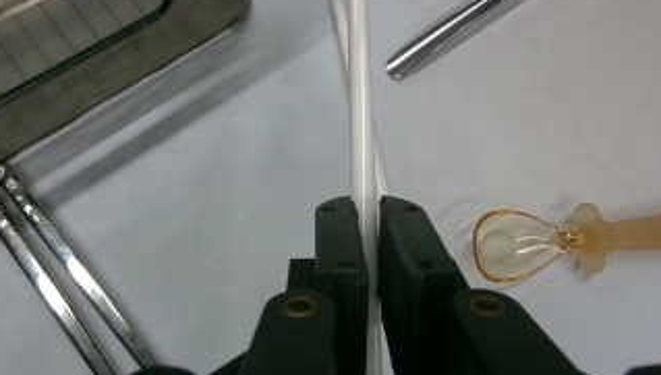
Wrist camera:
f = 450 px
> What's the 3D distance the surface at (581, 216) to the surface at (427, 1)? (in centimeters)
Approximately 11.2 cm.
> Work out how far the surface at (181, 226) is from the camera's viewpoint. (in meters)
That's 0.166 m.
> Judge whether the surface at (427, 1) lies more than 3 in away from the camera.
yes
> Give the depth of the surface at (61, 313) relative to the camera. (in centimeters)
Somewhere near 15.3 cm.
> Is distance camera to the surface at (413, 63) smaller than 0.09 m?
no
